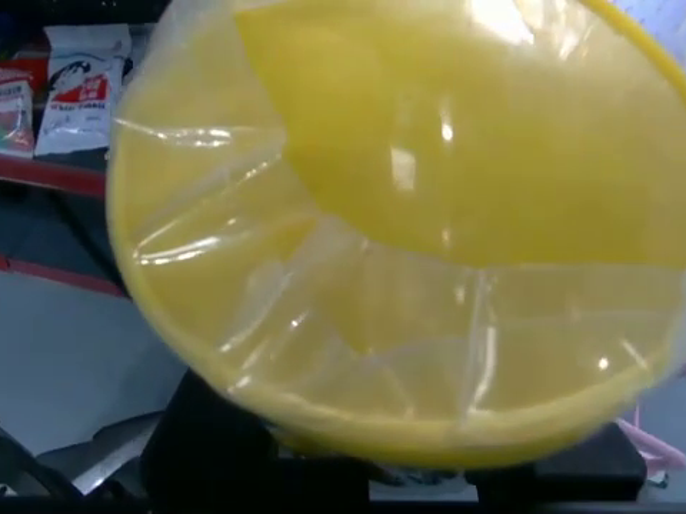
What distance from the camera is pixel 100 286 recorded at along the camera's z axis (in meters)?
1.101

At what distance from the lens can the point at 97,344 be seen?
1175mm

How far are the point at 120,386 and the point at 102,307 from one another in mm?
219

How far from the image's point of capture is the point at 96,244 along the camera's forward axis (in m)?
1.116

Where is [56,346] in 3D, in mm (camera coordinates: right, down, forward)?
(-741, 232, 1185)

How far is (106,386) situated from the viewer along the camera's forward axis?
113.4 centimetres

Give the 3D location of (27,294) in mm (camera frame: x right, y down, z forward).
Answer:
(-856, 103, 1240)

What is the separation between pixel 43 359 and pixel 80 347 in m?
0.102

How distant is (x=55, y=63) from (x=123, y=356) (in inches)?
27.84

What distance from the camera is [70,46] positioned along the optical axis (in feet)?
2.433

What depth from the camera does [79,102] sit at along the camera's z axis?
2.334ft

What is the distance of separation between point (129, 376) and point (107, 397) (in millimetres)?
70

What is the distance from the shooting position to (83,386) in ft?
3.743

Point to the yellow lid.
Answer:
(426, 214)

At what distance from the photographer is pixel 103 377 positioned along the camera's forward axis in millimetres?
1142
